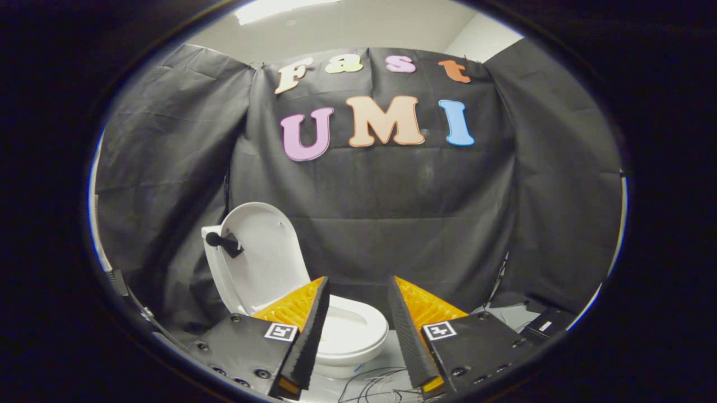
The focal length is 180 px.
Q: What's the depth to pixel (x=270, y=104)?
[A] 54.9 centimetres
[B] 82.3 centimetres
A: B
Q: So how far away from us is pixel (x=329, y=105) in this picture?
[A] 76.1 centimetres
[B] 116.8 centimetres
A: A
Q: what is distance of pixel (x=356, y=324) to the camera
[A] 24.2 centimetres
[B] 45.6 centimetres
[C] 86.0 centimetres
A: B
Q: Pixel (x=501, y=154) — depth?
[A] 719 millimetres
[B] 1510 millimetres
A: A
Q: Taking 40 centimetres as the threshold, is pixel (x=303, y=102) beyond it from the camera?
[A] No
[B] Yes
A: B
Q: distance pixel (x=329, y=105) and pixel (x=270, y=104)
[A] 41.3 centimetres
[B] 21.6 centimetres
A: A
